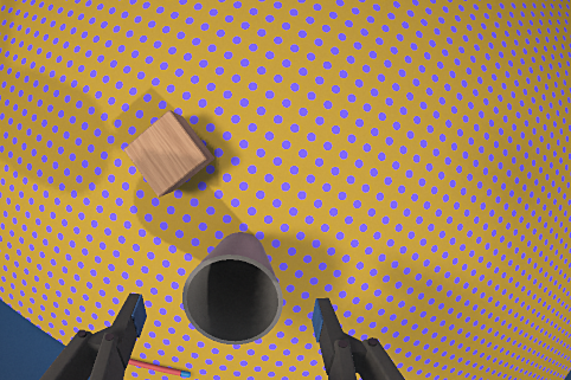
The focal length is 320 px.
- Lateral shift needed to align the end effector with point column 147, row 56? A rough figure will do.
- left 0.08m
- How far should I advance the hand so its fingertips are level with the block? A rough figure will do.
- approximately 0.10m
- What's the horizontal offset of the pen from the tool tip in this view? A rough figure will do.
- left 0.09m
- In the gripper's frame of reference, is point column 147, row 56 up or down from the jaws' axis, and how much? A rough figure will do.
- up 0.14m
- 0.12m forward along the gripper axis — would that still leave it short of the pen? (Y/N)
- N
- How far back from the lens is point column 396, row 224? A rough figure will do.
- approximately 0.29m
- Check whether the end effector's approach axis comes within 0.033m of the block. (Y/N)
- N
